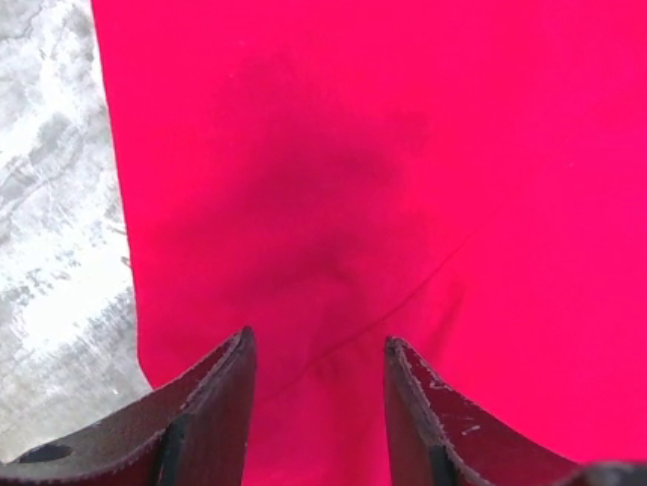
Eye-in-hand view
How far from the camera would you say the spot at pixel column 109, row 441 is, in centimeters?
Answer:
8.0 centimeters
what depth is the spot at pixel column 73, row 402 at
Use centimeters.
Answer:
18.2 centimeters
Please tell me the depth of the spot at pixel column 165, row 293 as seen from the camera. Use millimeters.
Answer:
183 millimeters
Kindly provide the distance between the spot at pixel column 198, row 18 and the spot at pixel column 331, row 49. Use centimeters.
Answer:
4.0 centimeters
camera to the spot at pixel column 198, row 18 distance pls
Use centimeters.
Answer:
17.8 centimeters
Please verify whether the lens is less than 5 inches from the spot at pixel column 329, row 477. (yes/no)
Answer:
no
